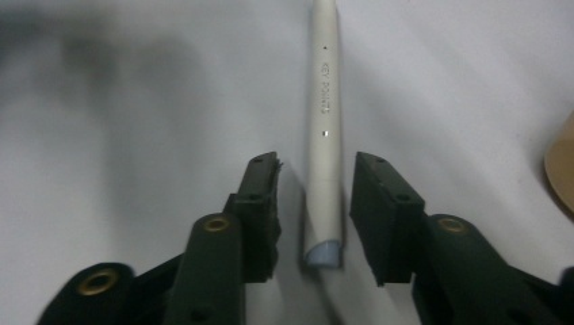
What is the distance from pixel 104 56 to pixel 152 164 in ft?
0.244

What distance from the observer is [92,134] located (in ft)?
0.420

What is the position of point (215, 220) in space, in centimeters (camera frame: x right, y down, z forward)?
(-1.6, 1.4, 6.9)

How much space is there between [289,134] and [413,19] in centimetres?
10.3

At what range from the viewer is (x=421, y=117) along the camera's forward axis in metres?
0.130

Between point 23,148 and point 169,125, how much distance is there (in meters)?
0.062

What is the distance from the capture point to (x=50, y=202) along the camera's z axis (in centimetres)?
11.3

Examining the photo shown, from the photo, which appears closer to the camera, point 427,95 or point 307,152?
point 307,152

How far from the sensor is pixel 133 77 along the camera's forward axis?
0.472 ft

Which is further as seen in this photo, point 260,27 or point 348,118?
point 260,27

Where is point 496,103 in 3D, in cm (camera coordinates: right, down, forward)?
(9.6, -2.7, 13.4)

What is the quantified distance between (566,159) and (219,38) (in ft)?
0.514

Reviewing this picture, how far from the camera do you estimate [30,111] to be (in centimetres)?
13.4

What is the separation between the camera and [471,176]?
4.58 inches

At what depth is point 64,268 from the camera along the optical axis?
101 mm

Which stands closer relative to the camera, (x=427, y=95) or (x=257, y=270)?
(x=257, y=270)

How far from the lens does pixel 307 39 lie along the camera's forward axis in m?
0.155

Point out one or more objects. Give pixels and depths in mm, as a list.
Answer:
- slim pale-grey plastic pen [322, 136]: 114 mm
